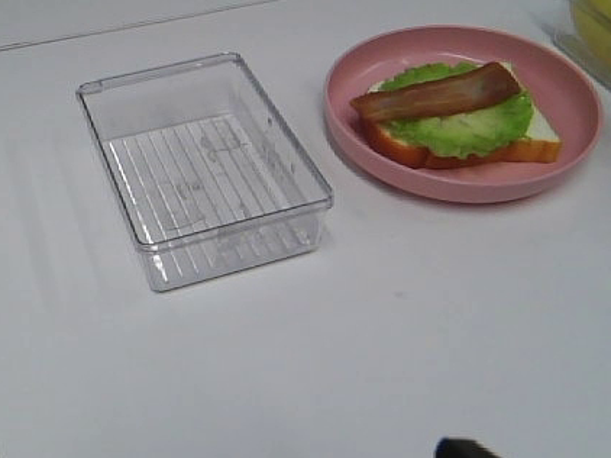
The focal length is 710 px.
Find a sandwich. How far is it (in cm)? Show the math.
Position in the image: (437, 115)
Endpoints: (362, 121), (537, 109)
Size in the image = √((537 - 362)² + (121 - 109)²) = 175 px
True size ≈ 12.9 cm
Distance from the camera = focal length × true size / size in the image = 710 × 12.9 / 175 = 52.3 cm
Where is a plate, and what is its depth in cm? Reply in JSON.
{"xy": [562, 90], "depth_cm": 57.7}
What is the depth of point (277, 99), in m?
0.613
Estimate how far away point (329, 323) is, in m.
0.454
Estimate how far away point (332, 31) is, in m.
0.683
